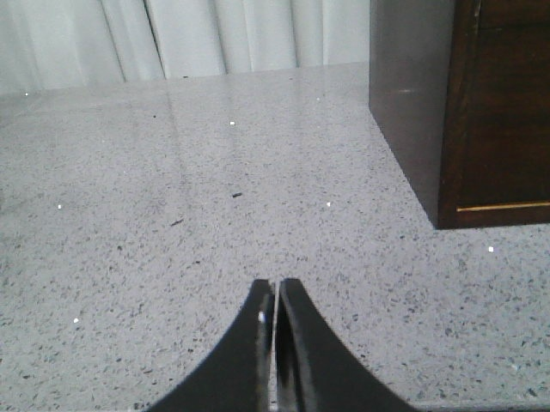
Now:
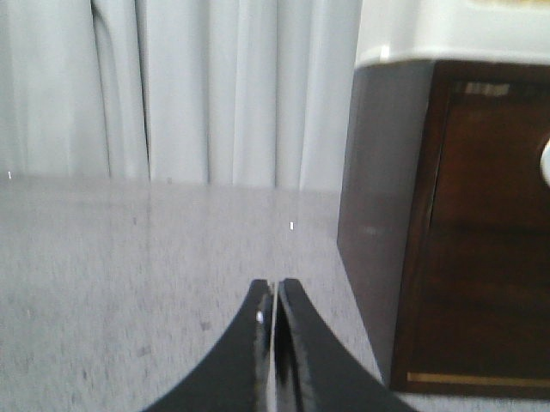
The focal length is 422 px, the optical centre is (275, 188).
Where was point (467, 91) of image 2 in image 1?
out of view
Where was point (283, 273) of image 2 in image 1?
[313, 141]
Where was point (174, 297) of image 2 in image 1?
[201, 174]
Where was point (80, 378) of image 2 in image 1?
[115, 251]
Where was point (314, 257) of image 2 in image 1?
[345, 122]
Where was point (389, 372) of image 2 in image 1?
[436, 209]
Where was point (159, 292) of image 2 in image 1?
[186, 172]
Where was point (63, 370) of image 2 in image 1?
[98, 246]
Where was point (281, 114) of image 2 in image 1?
out of view
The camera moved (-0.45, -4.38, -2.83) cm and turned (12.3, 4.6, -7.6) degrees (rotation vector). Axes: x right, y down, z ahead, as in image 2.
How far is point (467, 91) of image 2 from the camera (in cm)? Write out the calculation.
Same point in image 1: out of view, so can't triangulate
Depth ≈ 23.6 cm
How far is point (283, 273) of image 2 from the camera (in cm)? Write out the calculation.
Same point in image 1: (313, 141)
Lens distortion: small
With the camera's turn undone = (313, 141) rotated by (-12.3, -4.6, 7.6) degrees = (279, 235)
Disparity in y = 235 - 273 = -38 px
Pixels from centre = 235 - 188 = 47 px
Depth = (focal length · move down - pixels from centre · move ahead) / disparity = (422 · (-4.38) - 47 · (-2.83)) / (-38) = (-1848.36 - (-133.01)) / (-38) = -1715.35 / (-38) = 45.1 cm
